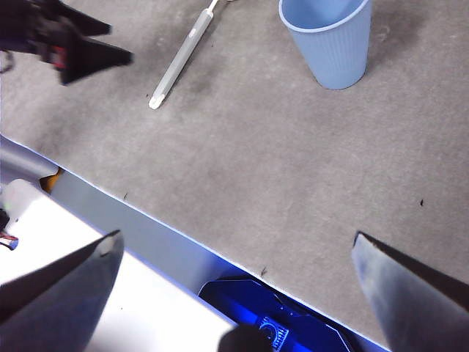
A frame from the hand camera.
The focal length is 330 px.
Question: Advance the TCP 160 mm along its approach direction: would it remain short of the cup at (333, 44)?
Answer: yep

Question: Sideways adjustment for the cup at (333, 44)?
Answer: right: 84 mm

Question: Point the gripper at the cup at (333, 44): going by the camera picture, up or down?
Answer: up

